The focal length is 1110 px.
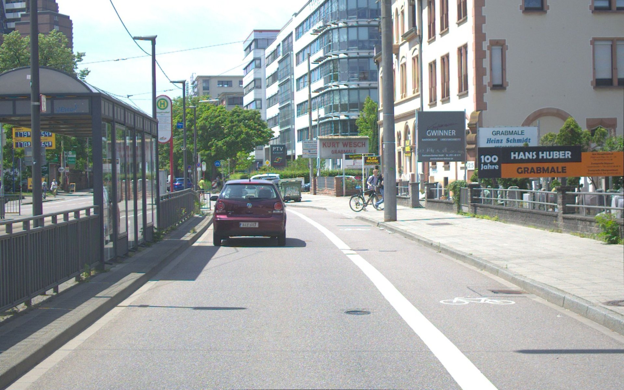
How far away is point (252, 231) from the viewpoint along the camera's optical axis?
23510 mm

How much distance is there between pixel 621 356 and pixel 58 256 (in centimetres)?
644

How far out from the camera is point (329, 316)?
1250 cm

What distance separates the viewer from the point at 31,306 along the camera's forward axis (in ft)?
37.5

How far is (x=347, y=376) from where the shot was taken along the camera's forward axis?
874 cm

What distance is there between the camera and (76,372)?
8.80 meters

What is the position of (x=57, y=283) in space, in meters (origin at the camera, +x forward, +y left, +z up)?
(12.82, 2.90, -1.06)

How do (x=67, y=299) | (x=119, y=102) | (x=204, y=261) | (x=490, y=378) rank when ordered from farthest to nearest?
(x=204, y=261) > (x=119, y=102) > (x=67, y=299) > (x=490, y=378)

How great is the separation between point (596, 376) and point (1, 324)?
5.34 meters

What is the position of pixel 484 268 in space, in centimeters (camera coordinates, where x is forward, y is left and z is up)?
(1906, -299, -131)

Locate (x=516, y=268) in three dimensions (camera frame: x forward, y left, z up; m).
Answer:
(17.72, -3.29, -1.22)

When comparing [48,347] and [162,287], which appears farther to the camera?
[162,287]

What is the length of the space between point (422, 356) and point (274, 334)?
6.38 feet

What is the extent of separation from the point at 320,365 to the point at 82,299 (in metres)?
4.84

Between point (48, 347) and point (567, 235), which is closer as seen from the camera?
point (48, 347)

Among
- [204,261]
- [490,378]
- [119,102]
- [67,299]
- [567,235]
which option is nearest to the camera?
[490,378]

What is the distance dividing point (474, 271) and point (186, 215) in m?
13.1

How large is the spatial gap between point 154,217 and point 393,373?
13528 millimetres

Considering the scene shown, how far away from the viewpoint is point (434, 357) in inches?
378

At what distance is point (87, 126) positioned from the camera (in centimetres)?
1910

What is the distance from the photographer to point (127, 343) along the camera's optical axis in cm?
1029

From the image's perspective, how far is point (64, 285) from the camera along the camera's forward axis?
43.0 feet

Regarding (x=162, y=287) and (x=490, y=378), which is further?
(x=162, y=287)
